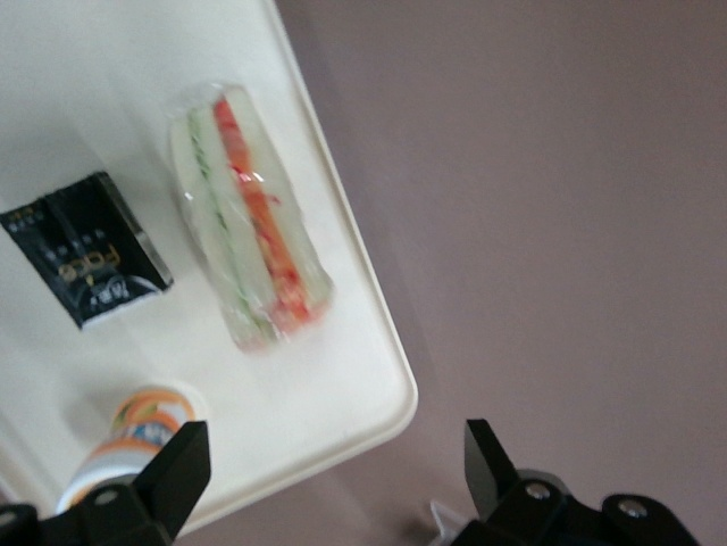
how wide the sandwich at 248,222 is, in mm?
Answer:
Measured across, the sandwich at 248,222 comes to 58 millimetres.
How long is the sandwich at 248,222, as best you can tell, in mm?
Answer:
The span of the sandwich at 248,222 along its longest direction is 134 millimetres.
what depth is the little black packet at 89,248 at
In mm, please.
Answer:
In this image, the depth of the little black packet at 89,248 is roughly 233 millimetres.
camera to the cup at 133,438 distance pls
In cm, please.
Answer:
Along the camera's viewing axis, the cup at 133,438 is 23.5 centimetres out.
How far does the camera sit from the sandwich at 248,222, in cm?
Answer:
Seen from the camera, the sandwich at 248,222 lies at a depth of 22.6 centimetres.
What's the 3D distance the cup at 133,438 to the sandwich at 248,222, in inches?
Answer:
The distance of the cup at 133,438 from the sandwich at 248,222 is about 5.2 inches.
